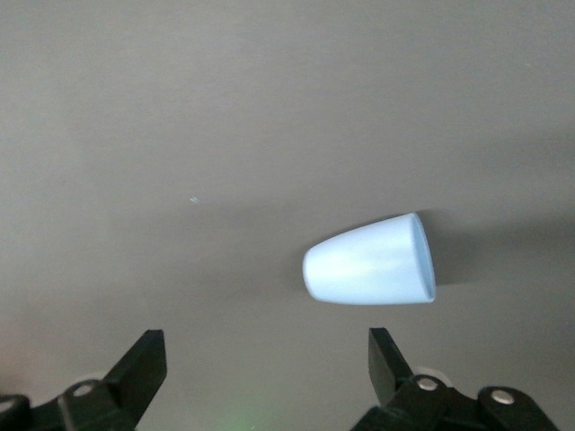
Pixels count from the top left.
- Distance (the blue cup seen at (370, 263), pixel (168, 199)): 246 mm
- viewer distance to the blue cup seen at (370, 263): 293 mm
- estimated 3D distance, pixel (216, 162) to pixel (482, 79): 258 mm
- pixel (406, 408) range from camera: 93 mm
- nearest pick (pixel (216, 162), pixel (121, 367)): pixel (121, 367)
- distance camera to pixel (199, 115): 359 mm
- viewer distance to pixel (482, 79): 277 mm
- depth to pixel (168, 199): 407 mm
